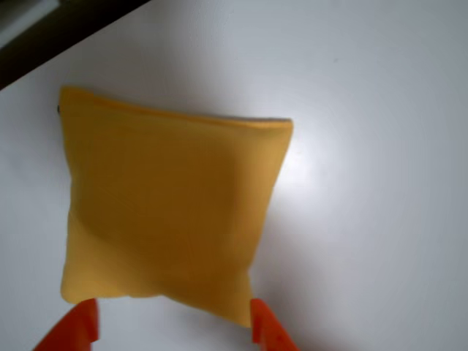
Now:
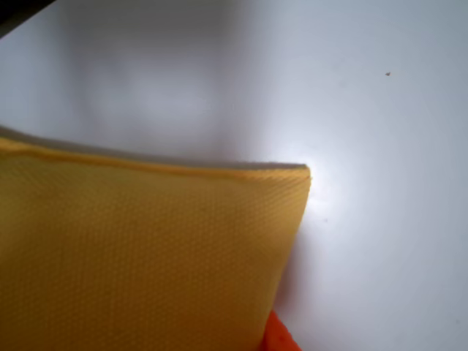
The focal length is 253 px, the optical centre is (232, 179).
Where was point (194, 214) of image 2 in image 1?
[219, 164]
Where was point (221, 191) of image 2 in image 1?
[235, 150]
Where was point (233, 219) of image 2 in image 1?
[244, 168]
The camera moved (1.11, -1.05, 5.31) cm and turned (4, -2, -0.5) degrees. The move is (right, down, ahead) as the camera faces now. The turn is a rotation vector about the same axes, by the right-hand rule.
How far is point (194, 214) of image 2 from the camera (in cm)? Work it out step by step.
Same point in image 1: (219, 164)
Lens distortion: small
With the camera's turn undone = (219, 164) rotated by (-4, 2, 0.5) degrees = (228, 182)
Shift in x = 228 − 194 = 34 px
Pixels from centre = 228 − 232 = -4 px
Depth = (focal length × move right − pixels from centre × move ahead) ÷ shift = (253 × 1.11 − (-4) × 5.31) ÷ 34 = (280.83 − (-21.24)) ÷ 34 = 302.07 ÷ 34 = 8.9 cm
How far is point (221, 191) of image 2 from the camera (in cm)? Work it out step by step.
Same point in image 1: (235, 150)
Lens distortion: small
With the camera's turn undone = (235, 150) rotated by (-4, 2, 0.5) degrees = (244, 168)
Shift in x = 244 − 221 = 23 px
Pixels from centre = 244 − 232 = 12 px
Depth = (focal length × move right − pixels from centre × move ahead) ÷ shift = (253 × 1.11 − 12 × 5.31) ÷ 23 = (280.83 − 63.72) ÷ 23 = 217.11 ÷ 23 = 9.4 cm
